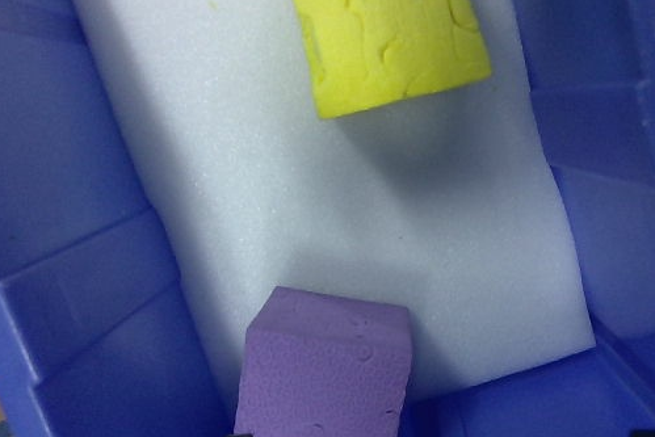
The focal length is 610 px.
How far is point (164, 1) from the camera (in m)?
0.245
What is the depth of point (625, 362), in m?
0.246
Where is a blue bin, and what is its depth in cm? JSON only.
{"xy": [84, 333], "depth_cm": 18.9}
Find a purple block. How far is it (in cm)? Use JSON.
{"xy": [328, 358], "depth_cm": 21.9}
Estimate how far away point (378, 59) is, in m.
0.191
